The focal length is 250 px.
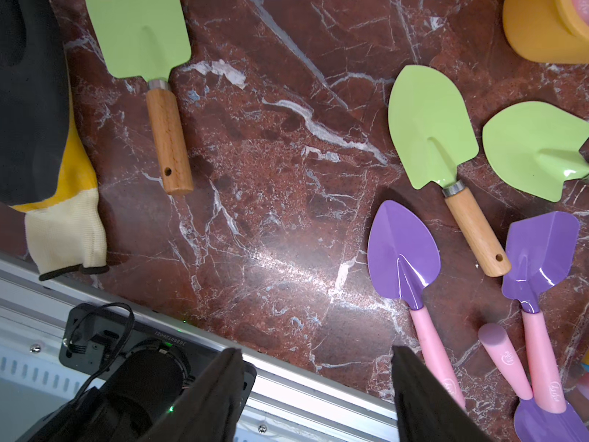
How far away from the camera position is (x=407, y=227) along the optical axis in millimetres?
226

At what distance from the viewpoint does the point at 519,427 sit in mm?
267

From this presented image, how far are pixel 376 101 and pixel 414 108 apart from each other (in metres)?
0.03

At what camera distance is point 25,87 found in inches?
8.09

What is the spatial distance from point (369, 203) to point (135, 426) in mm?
281

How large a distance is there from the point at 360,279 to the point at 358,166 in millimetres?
109

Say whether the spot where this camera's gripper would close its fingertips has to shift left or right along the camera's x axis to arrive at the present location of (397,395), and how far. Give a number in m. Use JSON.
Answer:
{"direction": "right", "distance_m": 0.030}

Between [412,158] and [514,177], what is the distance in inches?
3.95

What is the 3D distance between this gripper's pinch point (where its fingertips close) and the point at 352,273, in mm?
166

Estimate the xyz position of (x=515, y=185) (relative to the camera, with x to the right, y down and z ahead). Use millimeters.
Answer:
(209, -31, 215)

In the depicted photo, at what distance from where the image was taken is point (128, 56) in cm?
22.0

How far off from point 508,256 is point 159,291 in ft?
1.13

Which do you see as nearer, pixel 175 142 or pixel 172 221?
pixel 175 142

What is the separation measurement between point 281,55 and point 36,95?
19.2 centimetres

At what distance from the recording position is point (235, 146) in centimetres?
23.5

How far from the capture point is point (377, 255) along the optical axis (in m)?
0.23

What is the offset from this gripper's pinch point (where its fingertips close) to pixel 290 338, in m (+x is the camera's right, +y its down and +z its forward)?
(-0.012, 0.070, 0.178)

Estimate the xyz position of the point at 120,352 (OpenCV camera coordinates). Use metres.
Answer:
(-0.173, 0.124, 0.266)

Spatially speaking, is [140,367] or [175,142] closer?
[175,142]

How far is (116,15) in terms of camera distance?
0.21 metres

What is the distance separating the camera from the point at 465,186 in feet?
0.69

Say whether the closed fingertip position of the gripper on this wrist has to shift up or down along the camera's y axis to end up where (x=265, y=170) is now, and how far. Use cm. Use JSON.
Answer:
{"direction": "up", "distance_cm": 9.4}

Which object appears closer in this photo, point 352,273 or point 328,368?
point 352,273

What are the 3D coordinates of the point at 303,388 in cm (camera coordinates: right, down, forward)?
(1.2, 18.0, 28.5)

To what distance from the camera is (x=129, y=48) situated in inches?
8.63
